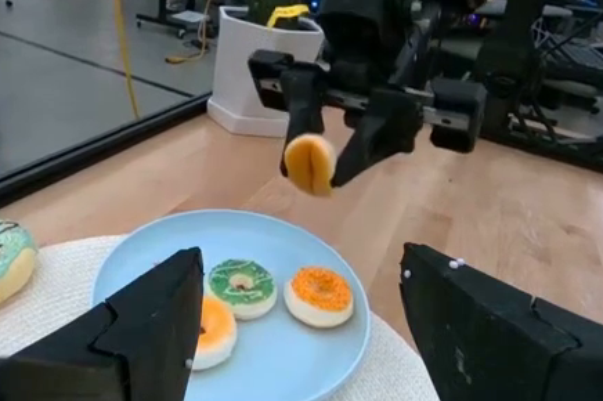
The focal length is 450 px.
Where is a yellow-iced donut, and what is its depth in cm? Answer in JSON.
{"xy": [318, 297], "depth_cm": 30.9}
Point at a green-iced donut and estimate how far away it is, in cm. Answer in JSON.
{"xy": [239, 284], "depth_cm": 31.7}
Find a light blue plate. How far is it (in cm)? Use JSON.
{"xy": [291, 362], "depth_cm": 28.5}
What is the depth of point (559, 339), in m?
0.060
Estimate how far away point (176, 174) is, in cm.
47.5
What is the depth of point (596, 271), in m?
0.417
